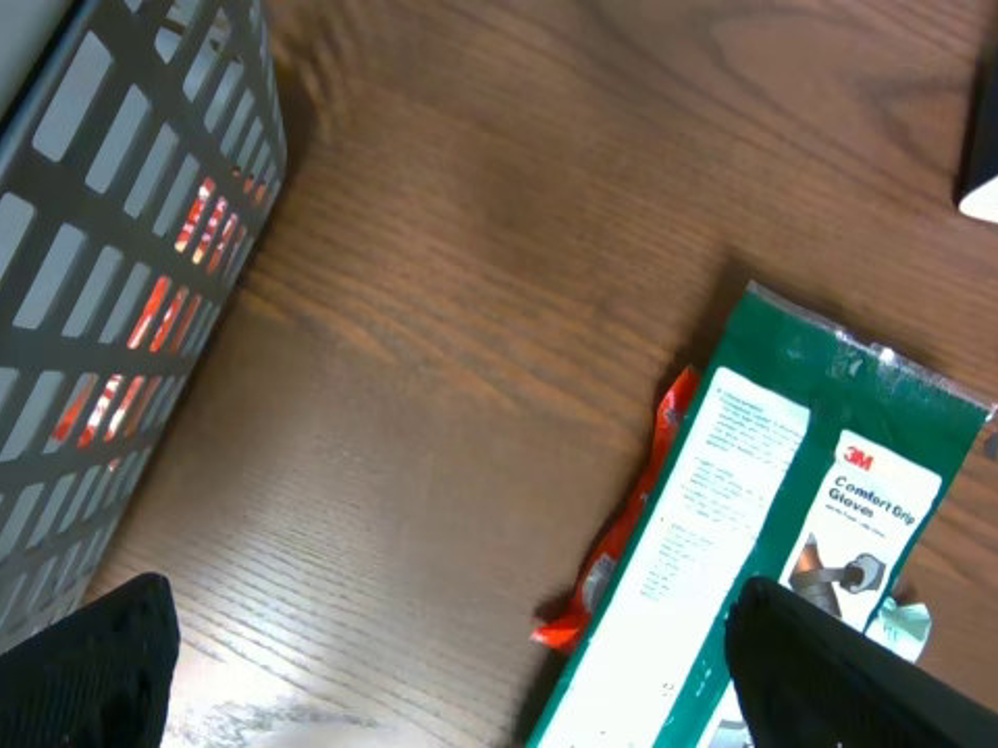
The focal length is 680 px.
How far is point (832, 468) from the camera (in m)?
0.329
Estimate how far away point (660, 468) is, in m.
0.332
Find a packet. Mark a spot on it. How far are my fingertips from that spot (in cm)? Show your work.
Where the fingertips would meet: at (441, 612), depth ≈ 9.5 cm
Packet: at (828, 433), depth ≈ 32.9 cm
Forward = object depth - fingertip depth = 32.9 - 9.5 = 23.4 cm
Right of the fingertips ≈ 18.8 cm
Down from the fingertips ≈ -0.4 cm
Total distance = √(forward² + right² + down²) = √(23.4² + 18.8² + (-0.4)²) = 30.0 cm
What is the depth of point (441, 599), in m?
0.365
